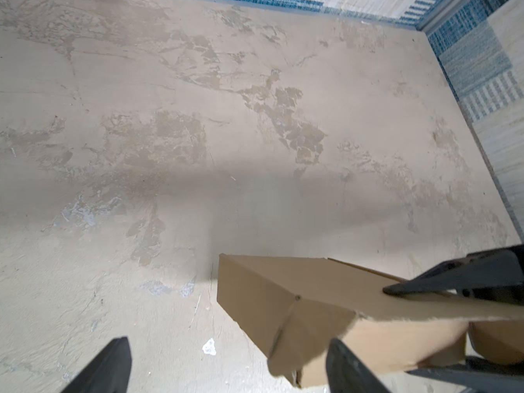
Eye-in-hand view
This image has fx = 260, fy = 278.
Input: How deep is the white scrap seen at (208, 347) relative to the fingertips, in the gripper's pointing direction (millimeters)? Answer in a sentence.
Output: Along the gripper's pointing direction, the white scrap seen at (208, 347) lies ahead of the fingertips by 150 millimeters.
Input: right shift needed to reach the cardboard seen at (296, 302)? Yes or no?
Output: Yes.
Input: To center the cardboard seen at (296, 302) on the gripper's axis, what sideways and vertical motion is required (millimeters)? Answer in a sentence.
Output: The gripper should go 44 millimeters to the right and 33 millimeters down.
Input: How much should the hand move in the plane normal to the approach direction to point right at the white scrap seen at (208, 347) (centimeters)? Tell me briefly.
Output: Move 1.9 centimeters to the left and 20.1 centimeters down.
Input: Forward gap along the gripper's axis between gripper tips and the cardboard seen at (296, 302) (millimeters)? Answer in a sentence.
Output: For the fingertips to be even with the cardboard seen at (296, 302), the arm must advance 55 millimeters.
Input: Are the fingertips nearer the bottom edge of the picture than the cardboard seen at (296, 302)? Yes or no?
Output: Yes.
